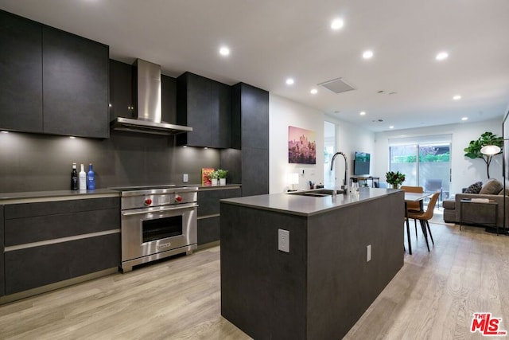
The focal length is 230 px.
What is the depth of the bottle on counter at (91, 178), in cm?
296.3
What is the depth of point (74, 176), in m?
2.889
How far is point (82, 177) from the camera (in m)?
2.885
